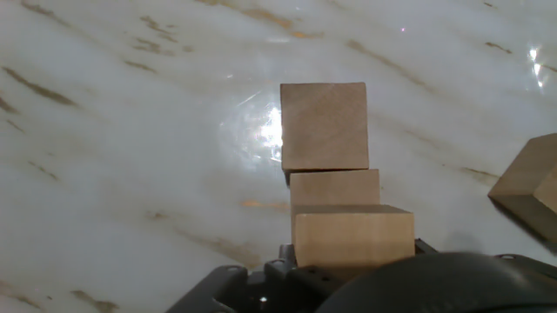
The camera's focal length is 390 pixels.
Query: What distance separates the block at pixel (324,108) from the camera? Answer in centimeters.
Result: About 26.2 cm from the camera.
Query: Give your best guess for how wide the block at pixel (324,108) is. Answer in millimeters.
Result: 56 mm
